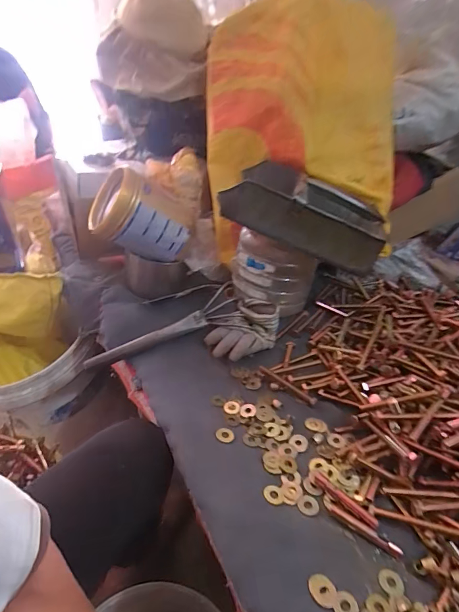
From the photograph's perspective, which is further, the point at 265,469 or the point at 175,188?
the point at 175,188

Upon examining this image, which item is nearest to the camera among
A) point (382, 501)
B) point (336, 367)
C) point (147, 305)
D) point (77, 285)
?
point (382, 501)

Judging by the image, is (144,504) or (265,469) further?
(144,504)

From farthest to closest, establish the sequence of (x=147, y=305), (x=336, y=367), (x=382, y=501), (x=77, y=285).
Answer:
(x=77, y=285) → (x=147, y=305) → (x=336, y=367) → (x=382, y=501)

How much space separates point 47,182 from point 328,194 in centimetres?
118.2

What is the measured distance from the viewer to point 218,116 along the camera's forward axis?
33.78 inches

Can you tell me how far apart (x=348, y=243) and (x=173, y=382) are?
1.228 feet

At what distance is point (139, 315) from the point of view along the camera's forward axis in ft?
2.391

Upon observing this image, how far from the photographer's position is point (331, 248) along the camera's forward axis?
2.150 ft

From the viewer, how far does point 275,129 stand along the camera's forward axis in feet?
2.668

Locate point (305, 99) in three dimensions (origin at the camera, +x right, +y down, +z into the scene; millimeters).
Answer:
(172, -464, 878)

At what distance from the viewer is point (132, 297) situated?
76.0 centimetres

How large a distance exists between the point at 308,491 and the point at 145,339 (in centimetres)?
35.8

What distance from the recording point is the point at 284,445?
500 millimetres

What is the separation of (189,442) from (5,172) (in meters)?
1.529

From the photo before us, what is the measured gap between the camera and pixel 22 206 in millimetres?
1439

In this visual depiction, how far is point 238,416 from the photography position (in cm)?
54.0

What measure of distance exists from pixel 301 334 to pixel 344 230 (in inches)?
8.15

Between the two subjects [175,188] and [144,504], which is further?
[175,188]

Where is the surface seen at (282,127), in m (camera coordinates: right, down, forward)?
(0.111, -0.368, 0.802)

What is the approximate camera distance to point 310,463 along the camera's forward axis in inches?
18.74

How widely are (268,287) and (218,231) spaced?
234 mm

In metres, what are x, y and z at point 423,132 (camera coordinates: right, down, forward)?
(0.437, -0.389, 0.869)
